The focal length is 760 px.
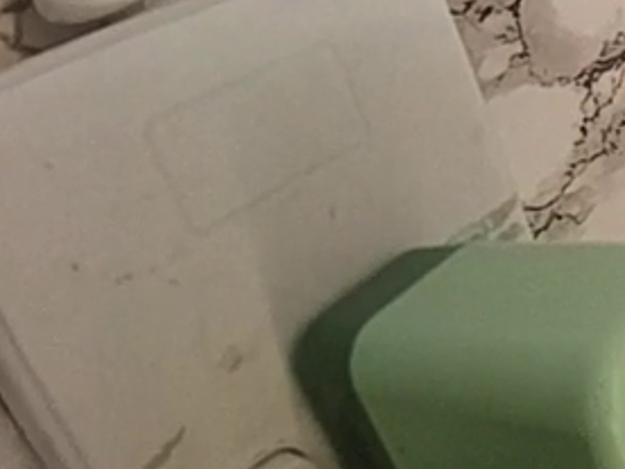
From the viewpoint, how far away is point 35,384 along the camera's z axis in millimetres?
76

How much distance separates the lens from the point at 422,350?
2.83 inches

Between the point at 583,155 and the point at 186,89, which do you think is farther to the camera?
the point at 583,155

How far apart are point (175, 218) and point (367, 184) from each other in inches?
1.06

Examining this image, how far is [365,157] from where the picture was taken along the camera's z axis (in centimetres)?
9.8

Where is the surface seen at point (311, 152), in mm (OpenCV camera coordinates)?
(0, -10, 94)

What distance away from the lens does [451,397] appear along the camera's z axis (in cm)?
6.7

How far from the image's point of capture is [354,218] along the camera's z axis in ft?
0.318

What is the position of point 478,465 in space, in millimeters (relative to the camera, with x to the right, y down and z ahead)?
(15, 22, 68)

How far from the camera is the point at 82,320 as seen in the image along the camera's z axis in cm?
7.8

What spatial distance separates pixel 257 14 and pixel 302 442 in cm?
5.2

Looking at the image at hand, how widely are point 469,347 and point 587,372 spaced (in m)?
0.013

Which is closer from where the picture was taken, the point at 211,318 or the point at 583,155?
the point at 211,318

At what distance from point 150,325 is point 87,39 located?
1.27 inches

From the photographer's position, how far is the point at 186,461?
0.084 meters

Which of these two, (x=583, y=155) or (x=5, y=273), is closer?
(x=5, y=273)

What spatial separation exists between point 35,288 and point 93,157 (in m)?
0.015

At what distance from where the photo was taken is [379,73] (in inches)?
3.95

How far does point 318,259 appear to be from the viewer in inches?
3.70

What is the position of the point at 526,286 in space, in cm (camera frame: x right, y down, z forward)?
(2.1, 0.5, 7.2)

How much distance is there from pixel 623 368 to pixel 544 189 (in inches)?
4.55
